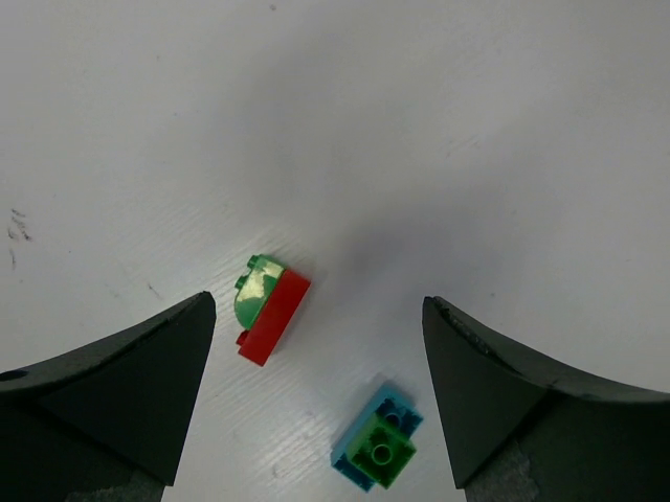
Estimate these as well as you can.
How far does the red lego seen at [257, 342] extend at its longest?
6.4 centimetres
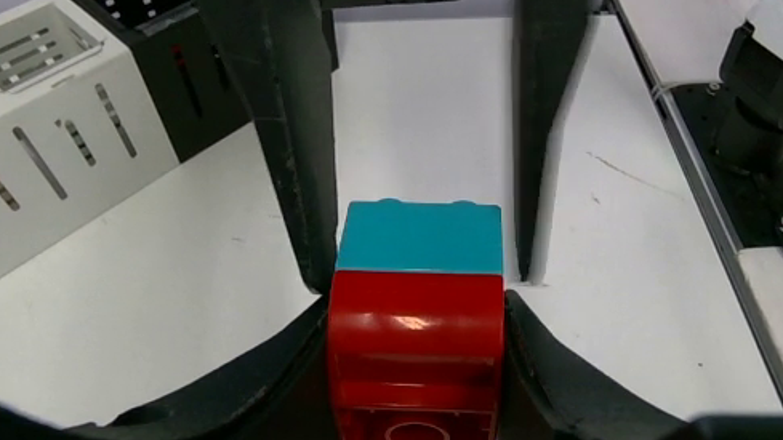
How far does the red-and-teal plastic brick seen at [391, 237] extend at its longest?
3.2 centimetres
